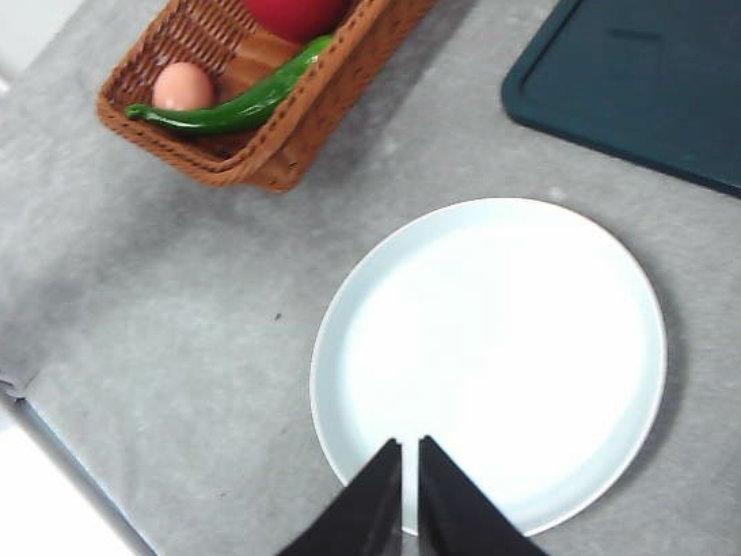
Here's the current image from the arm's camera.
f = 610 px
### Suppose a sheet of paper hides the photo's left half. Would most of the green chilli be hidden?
yes

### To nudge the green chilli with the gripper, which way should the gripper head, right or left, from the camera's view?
left

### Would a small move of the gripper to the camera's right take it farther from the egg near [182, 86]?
yes

